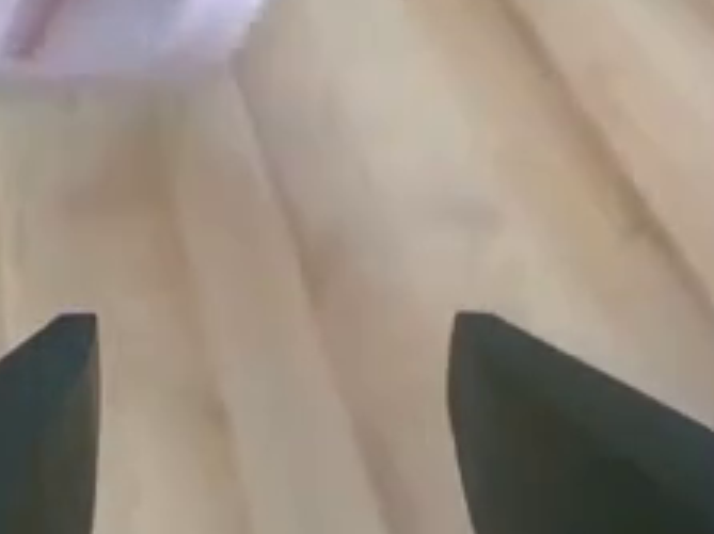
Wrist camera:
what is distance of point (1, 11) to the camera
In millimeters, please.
Estimated at 422 mm.
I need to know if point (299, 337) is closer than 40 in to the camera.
yes
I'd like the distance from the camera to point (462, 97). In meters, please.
Its depth is about 0.487 m.
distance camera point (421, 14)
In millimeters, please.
I'd estimate 522 mm.
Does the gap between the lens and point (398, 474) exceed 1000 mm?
no
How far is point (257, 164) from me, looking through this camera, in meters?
Close to 0.492 m.
